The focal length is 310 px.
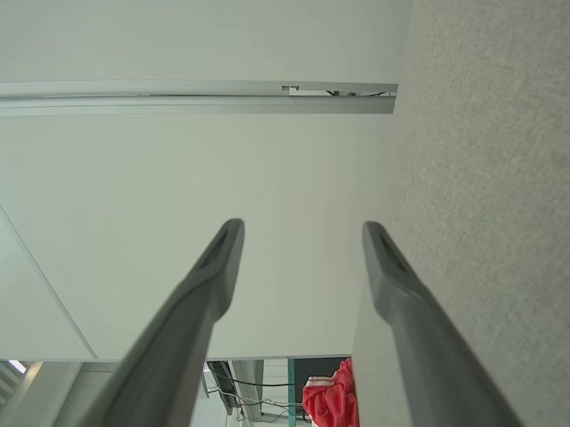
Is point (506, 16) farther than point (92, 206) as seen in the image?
No

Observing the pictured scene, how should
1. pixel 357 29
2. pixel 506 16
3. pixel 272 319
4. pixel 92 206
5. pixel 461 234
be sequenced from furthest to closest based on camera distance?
pixel 272 319 > pixel 92 206 > pixel 357 29 > pixel 461 234 > pixel 506 16

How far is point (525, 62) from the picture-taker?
5.25 inches

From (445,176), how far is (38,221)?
1016 millimetres

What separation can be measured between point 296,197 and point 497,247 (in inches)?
25.17

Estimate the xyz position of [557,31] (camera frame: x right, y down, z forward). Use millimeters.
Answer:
(116, -78, 115)

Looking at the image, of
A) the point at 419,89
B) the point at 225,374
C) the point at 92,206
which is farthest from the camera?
the point at 225,374

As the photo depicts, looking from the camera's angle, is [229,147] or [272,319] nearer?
[229,147]

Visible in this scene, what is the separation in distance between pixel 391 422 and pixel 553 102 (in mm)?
364

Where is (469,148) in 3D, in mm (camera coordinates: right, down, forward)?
(117, -42, 182)

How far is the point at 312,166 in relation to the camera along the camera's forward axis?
2.411ft

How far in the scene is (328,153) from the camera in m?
0.71

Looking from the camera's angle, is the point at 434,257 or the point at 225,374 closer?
the point at 434,257

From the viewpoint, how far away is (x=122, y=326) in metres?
1.12

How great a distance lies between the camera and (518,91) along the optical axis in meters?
0.14

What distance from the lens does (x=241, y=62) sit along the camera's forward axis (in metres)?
0.60

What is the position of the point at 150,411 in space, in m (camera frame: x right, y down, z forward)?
(-0.024, 0.035, 0.054)

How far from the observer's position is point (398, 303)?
0.245 ft

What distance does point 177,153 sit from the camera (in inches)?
28.59

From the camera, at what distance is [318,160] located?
72.6 centimetres

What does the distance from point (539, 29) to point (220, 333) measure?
47.27 inches

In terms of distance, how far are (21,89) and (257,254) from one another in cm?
66.2

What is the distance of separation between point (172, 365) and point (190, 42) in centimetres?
65.7
